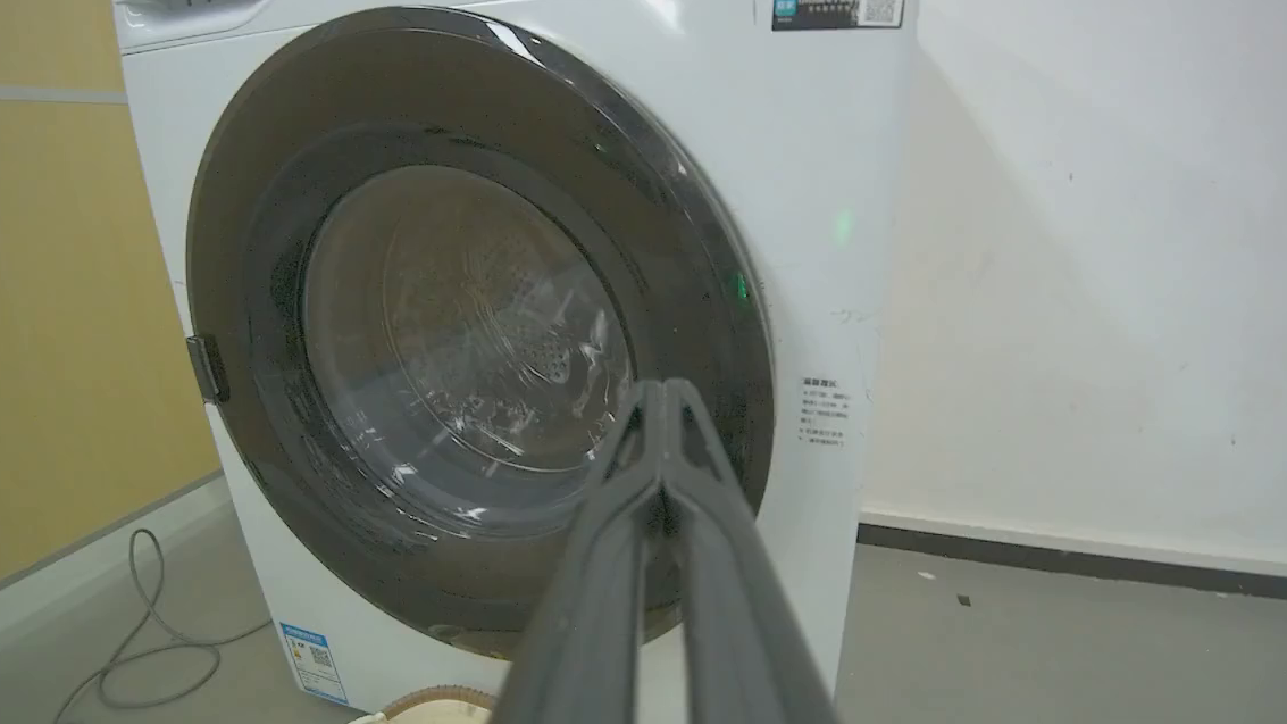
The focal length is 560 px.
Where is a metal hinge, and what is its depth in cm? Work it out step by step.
Location: (208, 366)
Edge pixels: (198, 336), (218, 402)
Size in the image = sqrt((218 - 198)^2 + (402 - 336)^2) = 69 px
Physical size ≈ 5.9 cm
Distance = focal length * physical size / size in the image = 560 * 5.9 / 69 = 47.9 cm
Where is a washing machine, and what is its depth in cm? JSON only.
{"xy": [521, 175], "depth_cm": 35.1}
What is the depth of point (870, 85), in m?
0.296
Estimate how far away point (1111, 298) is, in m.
0.719
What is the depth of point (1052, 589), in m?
0.849
